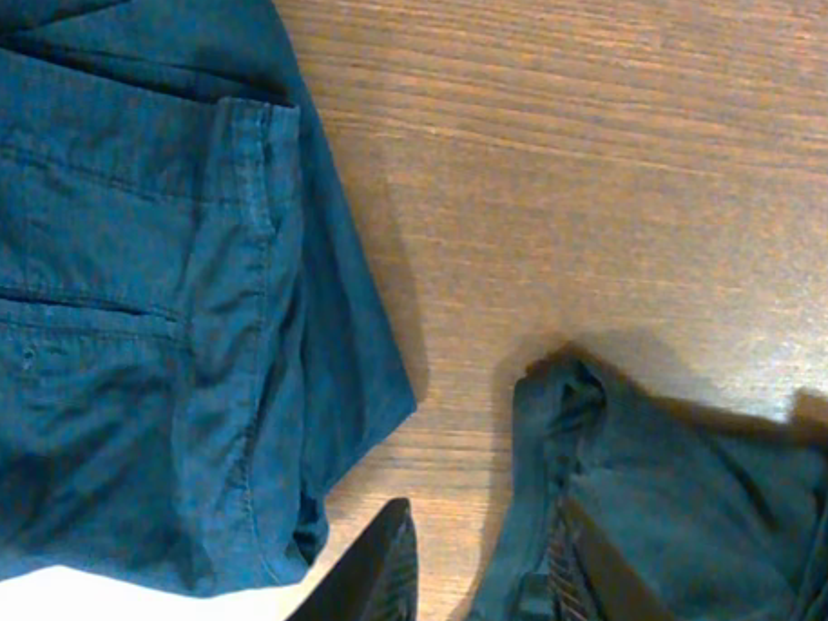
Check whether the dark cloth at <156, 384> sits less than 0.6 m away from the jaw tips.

yep

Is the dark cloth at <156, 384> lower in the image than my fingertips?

nope

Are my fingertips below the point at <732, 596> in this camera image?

nope

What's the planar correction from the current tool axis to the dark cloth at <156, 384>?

left: 0.151 m, down: 0.072 m

